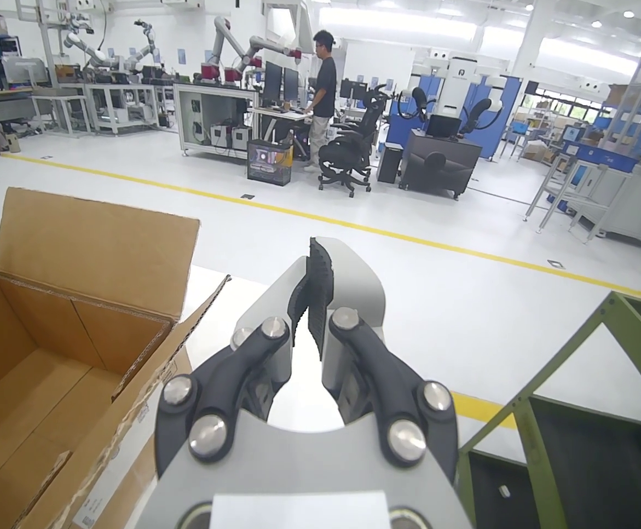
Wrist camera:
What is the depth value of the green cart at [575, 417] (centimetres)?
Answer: Looks like 58.9 centimeters.
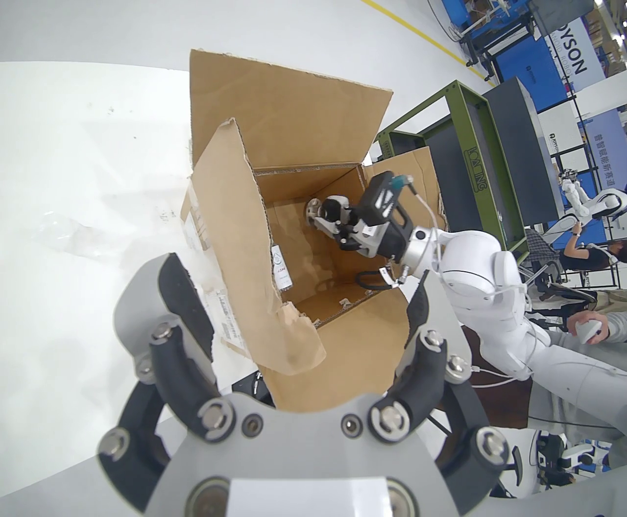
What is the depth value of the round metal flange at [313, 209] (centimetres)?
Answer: Looks like 42.9 centimeters.
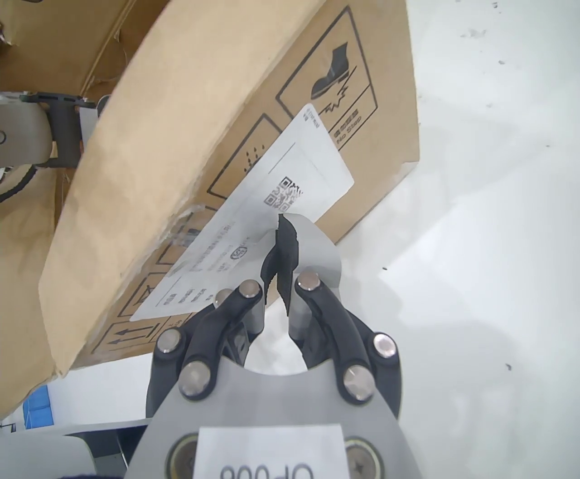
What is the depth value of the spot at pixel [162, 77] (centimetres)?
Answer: Looks like 8.0 centimeters.
